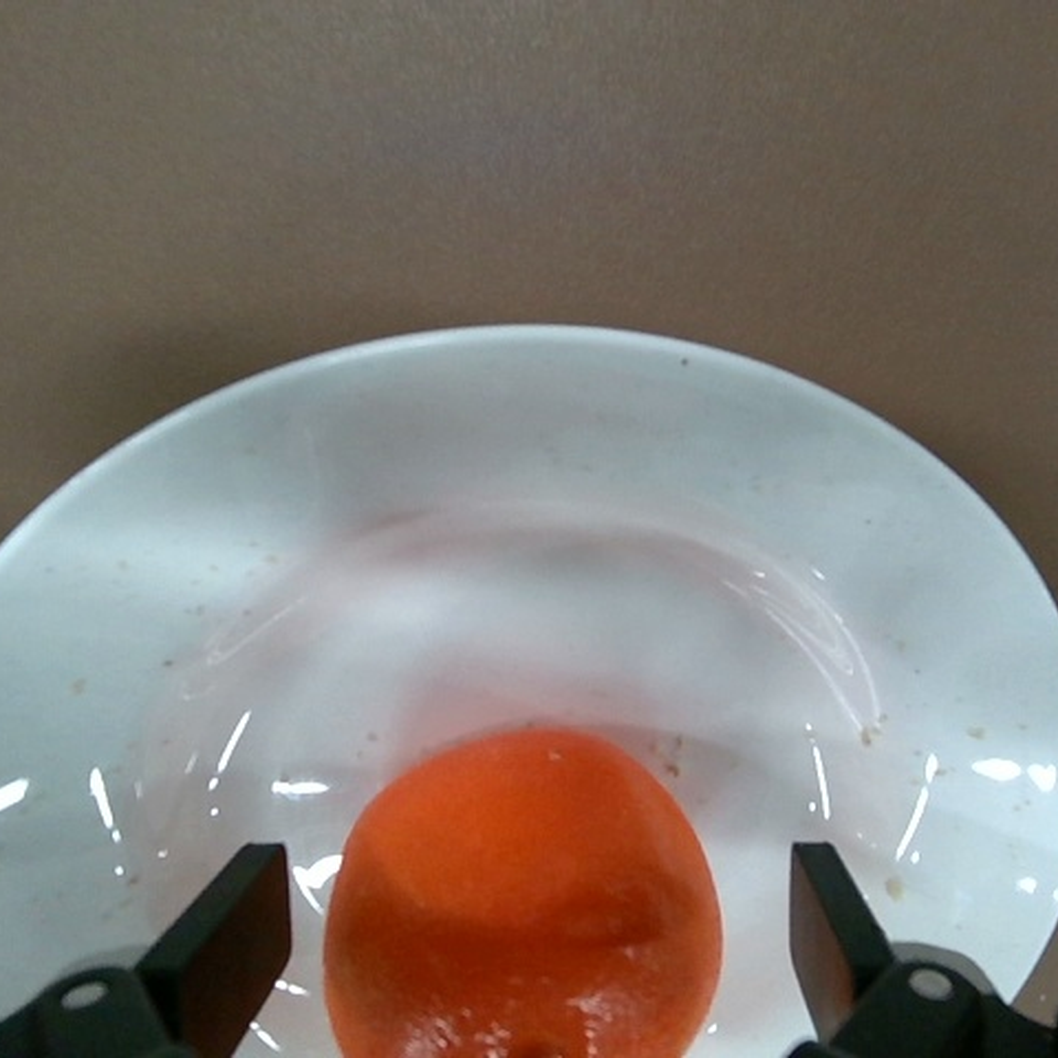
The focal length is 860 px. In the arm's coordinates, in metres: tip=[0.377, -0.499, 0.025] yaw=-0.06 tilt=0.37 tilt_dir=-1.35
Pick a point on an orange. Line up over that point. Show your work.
Orange: pixel (525, 893)
Spot straight below the gripper: (542, 861)
Offset right in the image ≈ -0.003 m
Offset up in the image ≈ 0.017 m (as if seen from straight overhead; perspective puts the point's pixel below the landing spot)
Image right, in the arm's axes = (cos(yaw), sin(yaw)) = (cos(-0.06), sin(-0.06)) = (0.998, -0.060)
Image up, in the arm's axes = (-sin(yaw), cos(yaw)) = (0.060, 0.998)
Move = offset right × image right + offset up × image up = -0.003 × (0.998, -0.060) + 0.017 × (0.060, 0.998) = (-0.002, 0.017) m
Goal = tip + move = (0.377, -0.499) + (-0.002, 0.017) = (0.375, -0.482) m
Length of the move = √((-0.002)² + 0.017²) = 0.017 m
Lined up before the move (within 0.02 m)? 0.017 < 0.02, so yes
